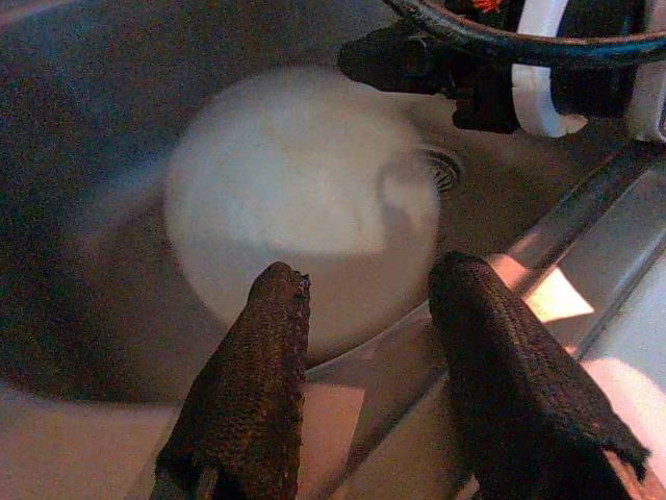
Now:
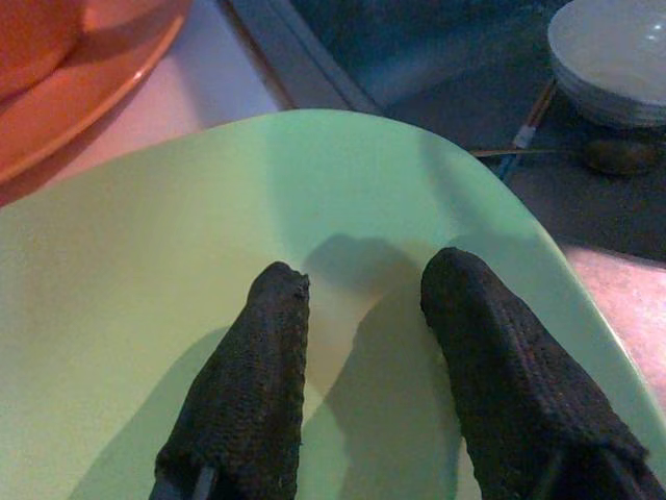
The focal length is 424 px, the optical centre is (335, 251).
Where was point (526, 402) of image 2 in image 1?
on the gripper
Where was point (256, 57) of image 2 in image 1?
out of view
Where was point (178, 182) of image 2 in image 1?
out of view
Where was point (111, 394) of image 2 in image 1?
out of view
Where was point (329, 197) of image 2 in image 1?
out of view
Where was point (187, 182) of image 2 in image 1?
out of view
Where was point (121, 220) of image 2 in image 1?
out of view
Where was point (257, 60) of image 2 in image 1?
out of view
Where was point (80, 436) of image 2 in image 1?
out of view
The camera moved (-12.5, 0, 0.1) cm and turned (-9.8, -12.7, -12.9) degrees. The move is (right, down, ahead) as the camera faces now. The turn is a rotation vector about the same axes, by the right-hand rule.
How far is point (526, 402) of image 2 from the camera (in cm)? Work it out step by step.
Match in image 1: it moves with the camera, so can't triangulate
Depth ≈ 5.9 cm
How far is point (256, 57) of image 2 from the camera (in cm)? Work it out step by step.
Match in image 1: out of view, so can't triangulate
Depth ≈ 19.4 cm
